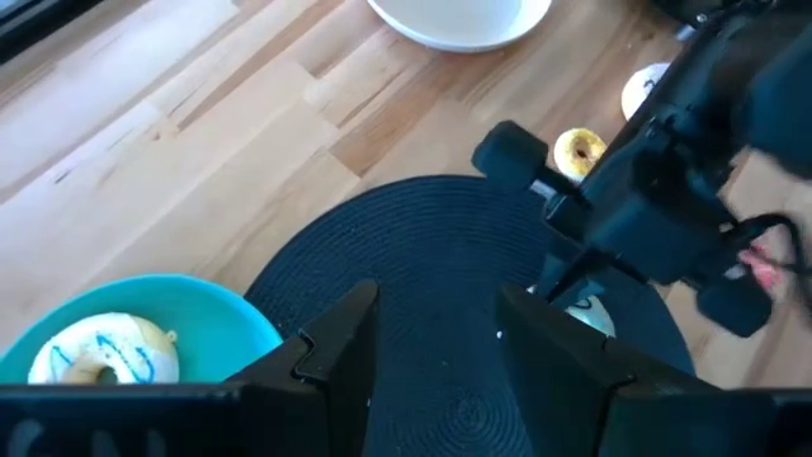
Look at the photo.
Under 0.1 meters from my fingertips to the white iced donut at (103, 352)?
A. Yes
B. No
B. No
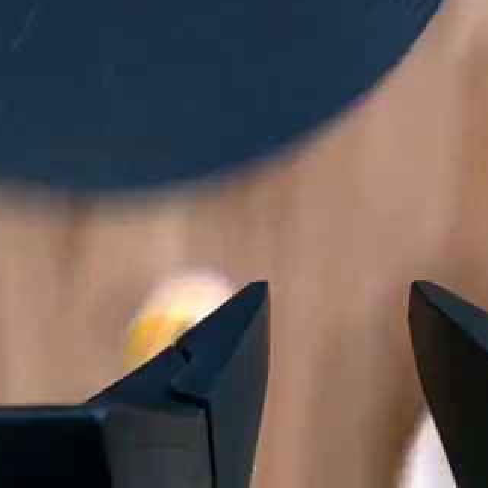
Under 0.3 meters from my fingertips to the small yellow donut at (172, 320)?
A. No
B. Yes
B. Yes
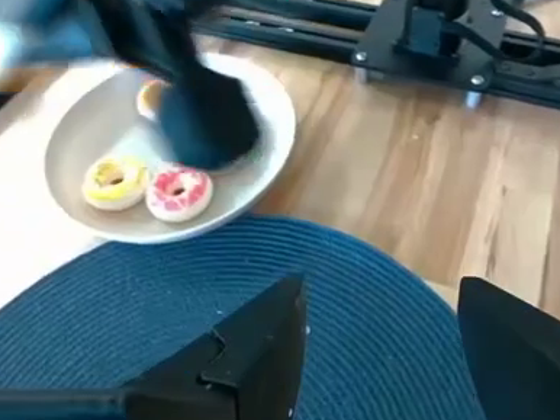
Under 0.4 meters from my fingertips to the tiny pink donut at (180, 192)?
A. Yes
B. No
A. Yes
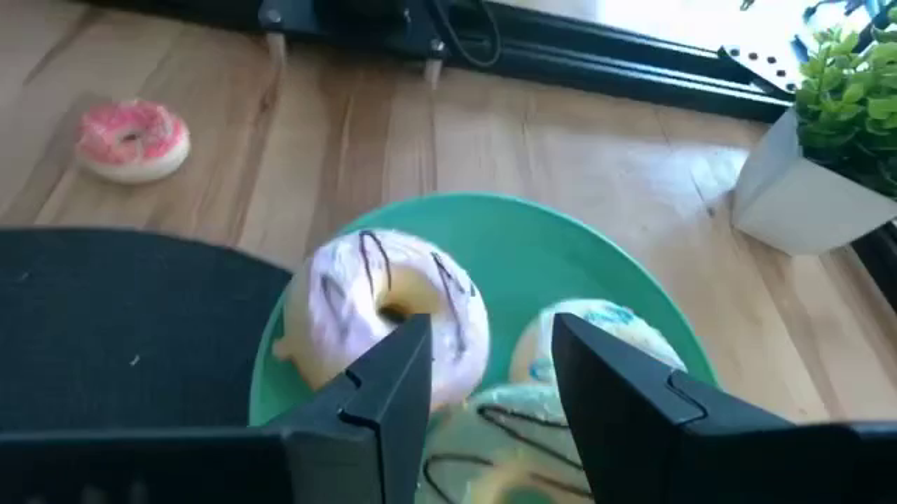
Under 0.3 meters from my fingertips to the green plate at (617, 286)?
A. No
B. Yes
B. Yes
